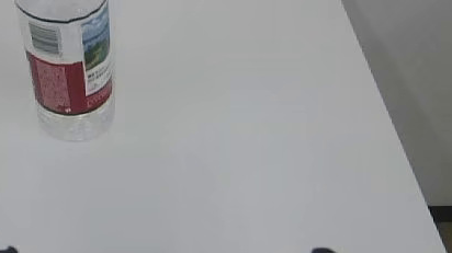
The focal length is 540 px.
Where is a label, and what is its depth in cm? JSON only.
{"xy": [68, 54], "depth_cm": 35.2}
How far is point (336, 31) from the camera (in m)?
0.532
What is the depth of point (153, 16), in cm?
52.5
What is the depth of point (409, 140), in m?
0.961
